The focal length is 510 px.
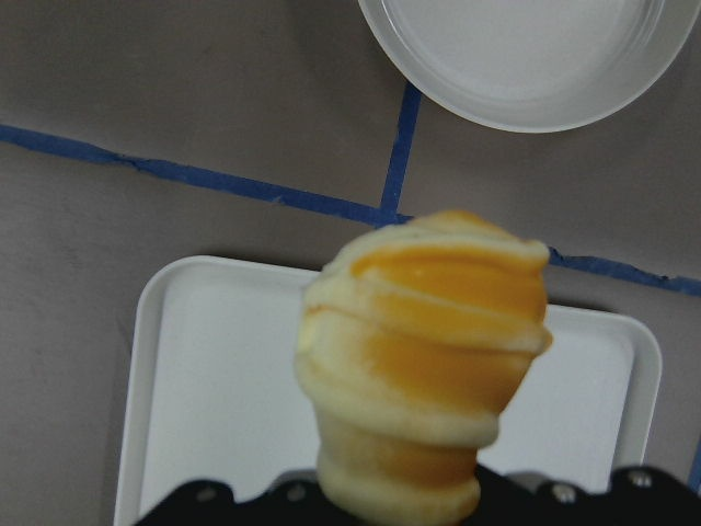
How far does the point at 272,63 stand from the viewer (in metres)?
0.27

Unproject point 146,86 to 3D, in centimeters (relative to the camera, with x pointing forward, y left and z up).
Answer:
(26.8, 11.2, 9.2)

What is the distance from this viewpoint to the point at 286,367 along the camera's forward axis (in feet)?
0.95

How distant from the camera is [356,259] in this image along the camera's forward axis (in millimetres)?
112

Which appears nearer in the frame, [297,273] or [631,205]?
[297,273]

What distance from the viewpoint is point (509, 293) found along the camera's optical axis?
4.33 inches

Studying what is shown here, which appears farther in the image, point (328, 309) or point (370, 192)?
point (370, 192)

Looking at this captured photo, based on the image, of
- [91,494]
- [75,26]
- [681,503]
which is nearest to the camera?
[681,503]

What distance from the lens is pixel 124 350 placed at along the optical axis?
0.28m

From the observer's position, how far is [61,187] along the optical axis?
0.27 m

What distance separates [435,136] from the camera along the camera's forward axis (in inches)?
11.33

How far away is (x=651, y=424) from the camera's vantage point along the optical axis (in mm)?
319

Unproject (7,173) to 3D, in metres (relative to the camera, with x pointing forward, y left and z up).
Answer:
(0.265, 0.184, 0.045)

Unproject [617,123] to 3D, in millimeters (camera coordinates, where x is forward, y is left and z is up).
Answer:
(298, -153, 80)

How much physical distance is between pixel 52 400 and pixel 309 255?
0.535 feet

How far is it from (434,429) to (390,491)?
15 millimetres

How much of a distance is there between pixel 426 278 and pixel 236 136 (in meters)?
0.20

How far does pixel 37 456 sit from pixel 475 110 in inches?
12.14

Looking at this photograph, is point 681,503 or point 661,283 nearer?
point 681,503

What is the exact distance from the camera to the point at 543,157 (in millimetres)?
296

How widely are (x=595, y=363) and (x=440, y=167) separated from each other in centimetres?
15.4

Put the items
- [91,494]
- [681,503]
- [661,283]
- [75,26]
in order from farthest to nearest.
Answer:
[661,283] > [91,494] > [75,26] > [681,503]

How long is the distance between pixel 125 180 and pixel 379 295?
8.53 inches
